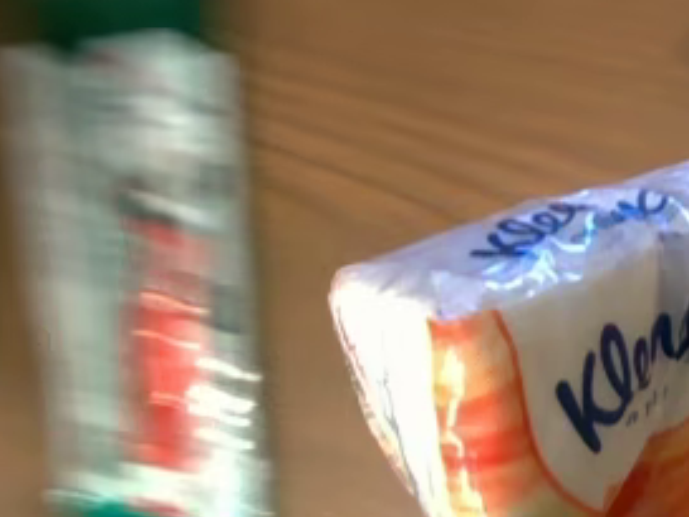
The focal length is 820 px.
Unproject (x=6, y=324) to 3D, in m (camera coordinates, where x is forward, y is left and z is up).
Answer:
(0.498, 0.182, -0.038)

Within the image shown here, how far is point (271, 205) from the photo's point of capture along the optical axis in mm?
377

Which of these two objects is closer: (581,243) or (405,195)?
(581,243)

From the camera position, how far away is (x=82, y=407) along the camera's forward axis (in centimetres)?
47.5

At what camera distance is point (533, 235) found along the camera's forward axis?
8.1 centimetres

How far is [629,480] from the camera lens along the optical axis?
0.081 m

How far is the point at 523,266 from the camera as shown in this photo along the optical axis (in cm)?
7.4

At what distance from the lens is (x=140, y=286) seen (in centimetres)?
43.0

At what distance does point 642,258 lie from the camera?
0.244 ft

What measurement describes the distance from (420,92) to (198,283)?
15.0 cm

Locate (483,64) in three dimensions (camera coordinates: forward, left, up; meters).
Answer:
(0.308, -0.053, 0.073)

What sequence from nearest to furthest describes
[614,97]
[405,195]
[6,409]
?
1. [614,97]
2. [405,195]
3. [6,409]

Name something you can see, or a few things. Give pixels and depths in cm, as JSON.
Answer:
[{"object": "tissue pack", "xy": [584, 412], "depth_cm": 7.1}]

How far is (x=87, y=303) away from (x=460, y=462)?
0.410 meters

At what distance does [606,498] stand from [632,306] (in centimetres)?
1.9

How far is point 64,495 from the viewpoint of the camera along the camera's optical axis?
499mm

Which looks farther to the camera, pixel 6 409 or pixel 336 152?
pixel 6 409

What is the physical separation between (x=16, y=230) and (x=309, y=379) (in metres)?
0.194
